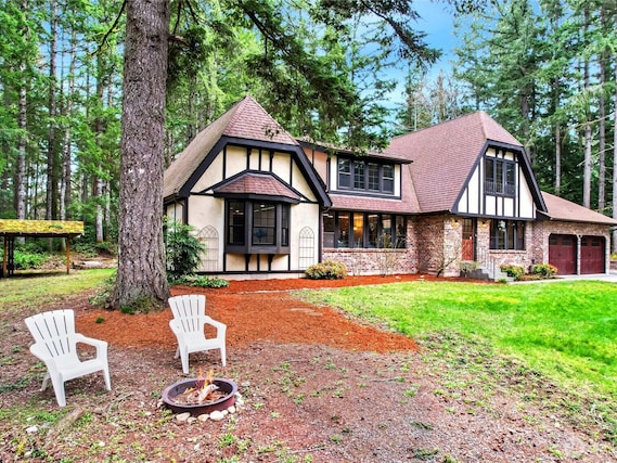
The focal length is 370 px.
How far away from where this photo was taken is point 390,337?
19.7 ft

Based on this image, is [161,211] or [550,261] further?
[550,261]

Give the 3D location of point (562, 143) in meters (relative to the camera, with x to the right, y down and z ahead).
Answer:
(18.25, -6.31, 26.00)

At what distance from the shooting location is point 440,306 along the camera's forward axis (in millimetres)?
8726

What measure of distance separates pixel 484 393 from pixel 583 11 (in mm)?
32223

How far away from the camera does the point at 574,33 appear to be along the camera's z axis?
23825 millimetres

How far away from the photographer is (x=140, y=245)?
22.6 ft

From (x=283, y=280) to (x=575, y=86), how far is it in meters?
28.4

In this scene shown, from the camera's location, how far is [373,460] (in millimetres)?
2743

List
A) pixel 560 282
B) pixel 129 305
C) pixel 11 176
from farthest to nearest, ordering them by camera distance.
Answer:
pixel 11 176 → pixel 560 282 → pixel 129 305

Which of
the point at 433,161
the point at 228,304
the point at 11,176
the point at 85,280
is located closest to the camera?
the point at 228,304

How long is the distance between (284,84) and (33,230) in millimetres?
10684

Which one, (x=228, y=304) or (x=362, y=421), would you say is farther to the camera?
(x=228, y=304)

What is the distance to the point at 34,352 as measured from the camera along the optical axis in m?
3.54

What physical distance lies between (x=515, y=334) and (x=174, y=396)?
5823mm

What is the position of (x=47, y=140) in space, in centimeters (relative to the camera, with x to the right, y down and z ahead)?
(-1602, -559, 2294)

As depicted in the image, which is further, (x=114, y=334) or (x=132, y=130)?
(x=132, y=130)

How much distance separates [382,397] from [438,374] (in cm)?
112

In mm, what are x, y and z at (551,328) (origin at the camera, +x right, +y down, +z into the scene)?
(4663, 1852, 6941)

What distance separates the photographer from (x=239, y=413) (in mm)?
3378

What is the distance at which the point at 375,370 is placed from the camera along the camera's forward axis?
455cm

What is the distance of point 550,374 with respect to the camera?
4.69 m

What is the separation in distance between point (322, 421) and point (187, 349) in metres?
1.87
